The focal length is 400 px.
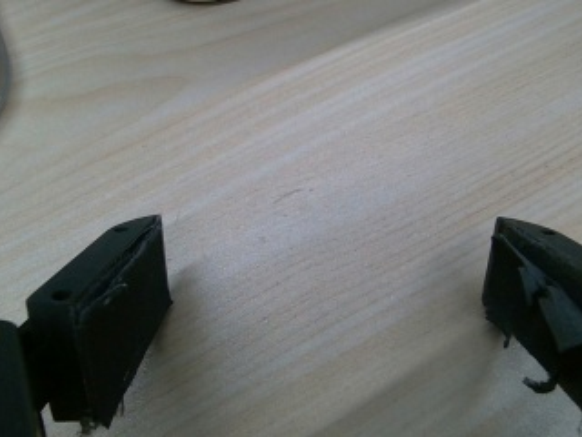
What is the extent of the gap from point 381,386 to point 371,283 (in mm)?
26

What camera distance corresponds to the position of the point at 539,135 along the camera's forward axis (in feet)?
0.417

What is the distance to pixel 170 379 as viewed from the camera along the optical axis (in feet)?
0.309

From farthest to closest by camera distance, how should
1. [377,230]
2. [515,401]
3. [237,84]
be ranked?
[237,84], [377,230], [515,401]

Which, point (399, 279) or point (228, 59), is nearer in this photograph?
point (399, 279)

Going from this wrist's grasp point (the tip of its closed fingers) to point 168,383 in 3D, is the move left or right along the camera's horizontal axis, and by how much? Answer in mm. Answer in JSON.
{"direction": "left", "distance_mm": 39}

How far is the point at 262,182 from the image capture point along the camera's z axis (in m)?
0.119

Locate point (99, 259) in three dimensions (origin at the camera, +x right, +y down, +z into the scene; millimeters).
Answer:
(-35, 7, 71)

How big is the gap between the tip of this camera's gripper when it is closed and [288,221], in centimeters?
1.2

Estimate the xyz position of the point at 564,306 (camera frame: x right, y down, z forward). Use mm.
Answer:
(45, 14, 64)

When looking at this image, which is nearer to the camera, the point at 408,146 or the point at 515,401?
the point at 515,401

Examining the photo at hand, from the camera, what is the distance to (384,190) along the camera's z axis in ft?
0.387

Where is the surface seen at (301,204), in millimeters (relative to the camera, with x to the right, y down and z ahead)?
(3, -4, 116)

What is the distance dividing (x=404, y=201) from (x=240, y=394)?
69mm

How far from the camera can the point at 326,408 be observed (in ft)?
0.299

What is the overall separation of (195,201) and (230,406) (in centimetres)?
5.7

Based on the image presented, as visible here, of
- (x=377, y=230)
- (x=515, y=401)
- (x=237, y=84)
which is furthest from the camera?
(x=237, y=84)

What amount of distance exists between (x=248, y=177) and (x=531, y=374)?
91mm

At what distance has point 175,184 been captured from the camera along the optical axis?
11.9 cm

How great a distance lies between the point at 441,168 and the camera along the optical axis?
0.398ft

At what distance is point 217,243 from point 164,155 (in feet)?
0.116

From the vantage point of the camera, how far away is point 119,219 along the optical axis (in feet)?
0.374

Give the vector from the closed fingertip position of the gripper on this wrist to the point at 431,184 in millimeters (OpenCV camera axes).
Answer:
(33, -18, 5)

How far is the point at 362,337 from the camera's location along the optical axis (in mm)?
98

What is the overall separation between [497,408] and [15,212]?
0.139 m

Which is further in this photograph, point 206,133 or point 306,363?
point 206,133

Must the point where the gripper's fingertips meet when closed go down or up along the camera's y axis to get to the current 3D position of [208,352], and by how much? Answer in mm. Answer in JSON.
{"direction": "down", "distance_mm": 25}
